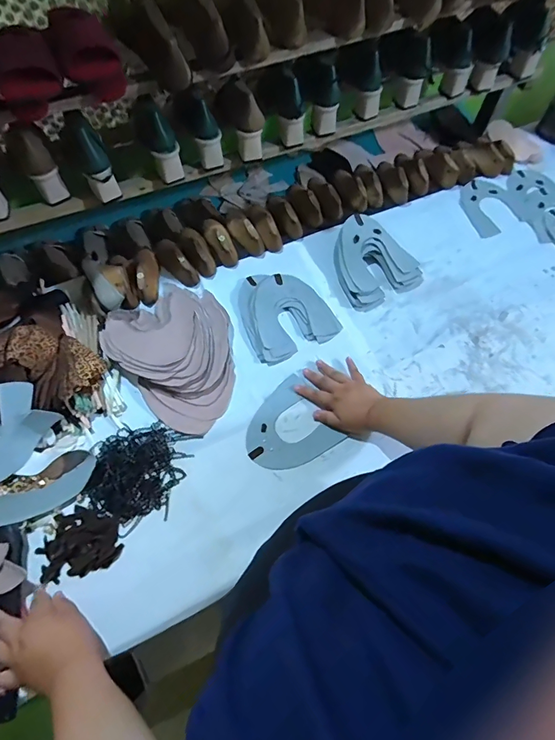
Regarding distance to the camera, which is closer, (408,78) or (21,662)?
(21,662)

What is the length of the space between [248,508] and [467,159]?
0.937 m

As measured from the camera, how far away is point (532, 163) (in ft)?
3.386

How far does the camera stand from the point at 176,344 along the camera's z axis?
749mm

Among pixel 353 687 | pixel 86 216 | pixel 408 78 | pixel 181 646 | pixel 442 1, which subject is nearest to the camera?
pixel 353 687

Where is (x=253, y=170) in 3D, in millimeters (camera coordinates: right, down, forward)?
(-73, -597, 1222)

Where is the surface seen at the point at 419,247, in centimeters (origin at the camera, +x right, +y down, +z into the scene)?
(31.1, -26.9, 89.7)

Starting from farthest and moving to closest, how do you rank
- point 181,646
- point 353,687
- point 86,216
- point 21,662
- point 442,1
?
point 181,646, point 86,216, point 442,1, point 21,662, point 353,687

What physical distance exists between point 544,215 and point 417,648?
106.4 centimetres

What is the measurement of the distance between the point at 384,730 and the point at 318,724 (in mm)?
31

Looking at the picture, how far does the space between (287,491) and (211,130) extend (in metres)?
0.713

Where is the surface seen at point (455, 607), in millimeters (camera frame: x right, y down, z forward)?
(93, 124, 213)

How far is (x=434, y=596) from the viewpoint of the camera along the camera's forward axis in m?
0.224

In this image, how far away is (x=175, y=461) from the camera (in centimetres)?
70.8

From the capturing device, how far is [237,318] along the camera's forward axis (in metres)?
0.824

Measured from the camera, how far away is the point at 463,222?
0.955 meters

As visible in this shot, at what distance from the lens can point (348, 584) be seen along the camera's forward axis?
0.849ft

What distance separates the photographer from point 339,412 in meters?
0.711

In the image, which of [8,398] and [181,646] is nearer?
[8,398]

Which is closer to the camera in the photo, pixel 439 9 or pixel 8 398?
pixel 8 398

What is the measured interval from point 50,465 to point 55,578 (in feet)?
0.579

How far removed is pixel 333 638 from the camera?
0.233 m

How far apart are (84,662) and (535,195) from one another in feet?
4.105
